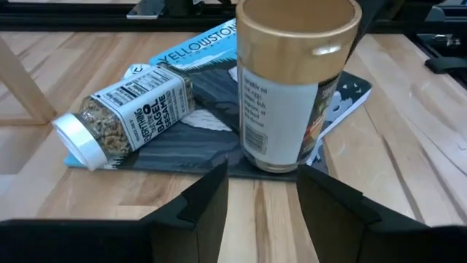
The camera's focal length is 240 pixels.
**How far must the fingertips go to be at the tan-capped seasoning jar located at x=296, y=80 (centimetres)? Roughly is fine. Return JSON.**
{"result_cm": 5}

